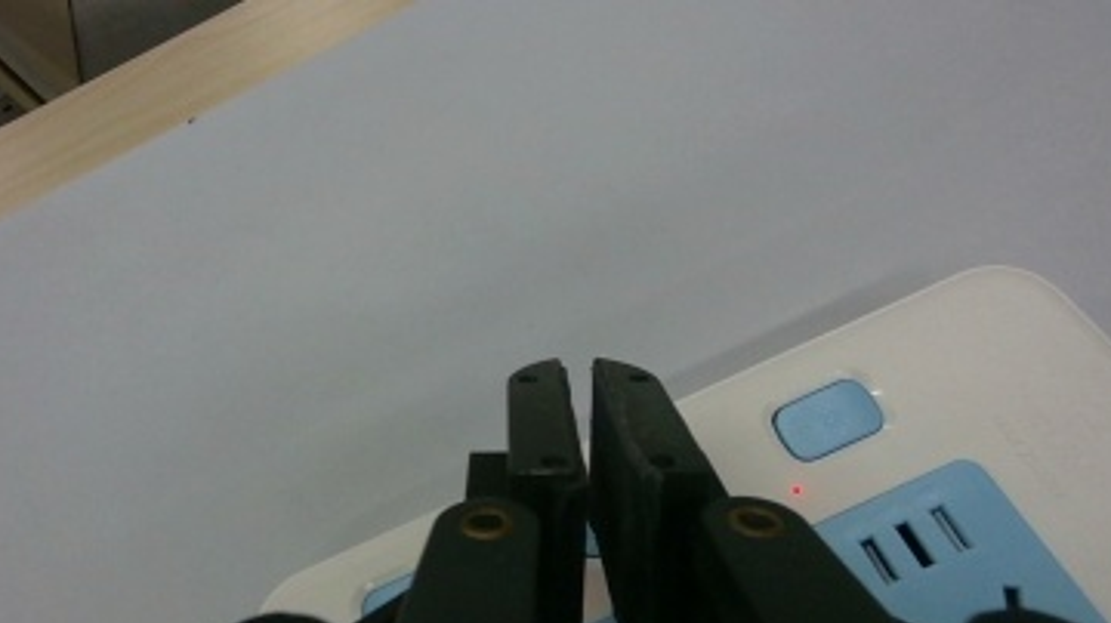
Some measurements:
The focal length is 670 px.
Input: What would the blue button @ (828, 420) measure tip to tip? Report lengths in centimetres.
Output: Around 1.9 centimetres.
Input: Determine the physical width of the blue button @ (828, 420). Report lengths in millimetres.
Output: Around 11 millimetres.
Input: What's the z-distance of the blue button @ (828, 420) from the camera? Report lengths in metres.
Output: Around 0.122 metres.
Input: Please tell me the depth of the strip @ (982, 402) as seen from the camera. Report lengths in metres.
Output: Around 0.118 metres.
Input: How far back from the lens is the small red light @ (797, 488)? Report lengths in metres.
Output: Around 0.118 metres.
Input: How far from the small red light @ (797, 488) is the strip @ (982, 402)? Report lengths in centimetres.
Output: Around 3.6 centimetres.
